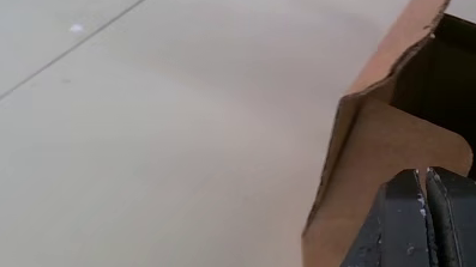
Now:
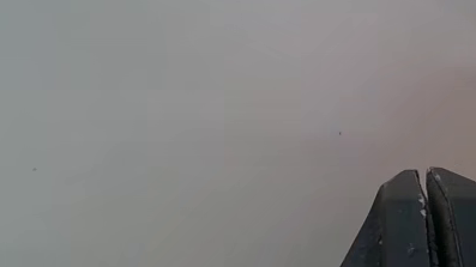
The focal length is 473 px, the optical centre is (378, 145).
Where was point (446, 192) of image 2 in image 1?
on the gripper
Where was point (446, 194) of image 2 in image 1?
on the gripper
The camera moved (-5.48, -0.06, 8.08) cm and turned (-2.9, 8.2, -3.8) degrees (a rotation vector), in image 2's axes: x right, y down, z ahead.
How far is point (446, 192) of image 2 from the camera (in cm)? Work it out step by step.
Same point in image 1: it moves with the camera, so can't triangulate
Depth by eye ≈ 7.6 cm
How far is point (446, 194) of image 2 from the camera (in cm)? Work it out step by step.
Same point in image 1: it moves with the camera, so can't triangulate
Depth by eye ≈ 7.5 cm
